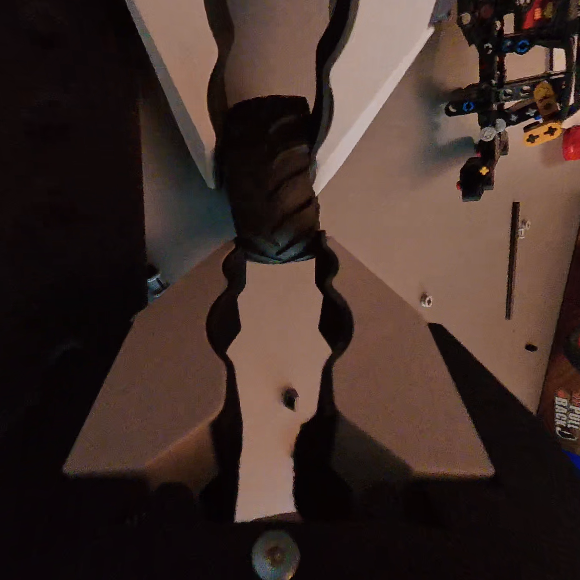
Operator: What's the as-the-crow-flies distance from pixel (239, 90) to pixel (456, 356), in centimetres?
Robot: about 12.6 centimeters
Operator: Can you estimate how far pixel (176, 3) is from pixel (402, 225), in centimetres?
Robot: about 17.0 centimeters
Operator: In the actual world, pixel (526, 213) is how far from pixel (312, 27), in centimetres?
Robot: about 25.1 centimeters
Operator: From where this photo was taken, how far away is pixel (312, 27), in centimetres?
Robot: about 17.1 centimeters
Operator: I want to know how far pixel (239, 90) is from the camera. I need it in centimetres.
Robot: about 15.3 centimeters
